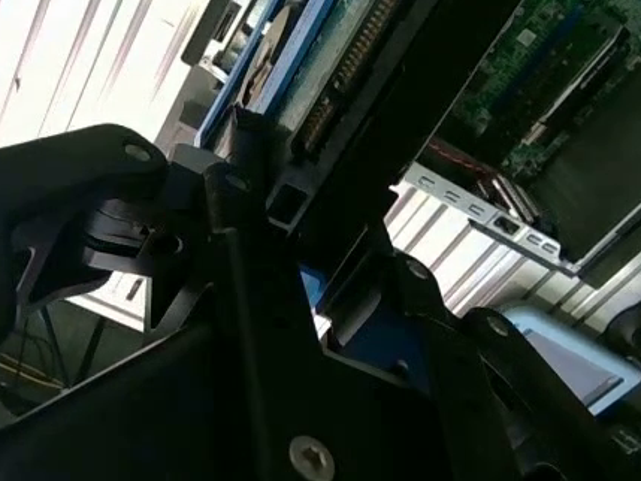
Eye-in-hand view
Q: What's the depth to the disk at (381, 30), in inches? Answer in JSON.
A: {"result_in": 4.6}
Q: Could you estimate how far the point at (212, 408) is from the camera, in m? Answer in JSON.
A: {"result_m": 0.074}
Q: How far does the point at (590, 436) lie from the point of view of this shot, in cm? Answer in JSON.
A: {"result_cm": 10.4}
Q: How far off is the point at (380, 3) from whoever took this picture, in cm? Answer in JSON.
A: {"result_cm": 11.8}
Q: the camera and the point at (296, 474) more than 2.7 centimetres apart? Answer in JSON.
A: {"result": true}
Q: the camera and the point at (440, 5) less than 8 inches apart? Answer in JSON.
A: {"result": true}
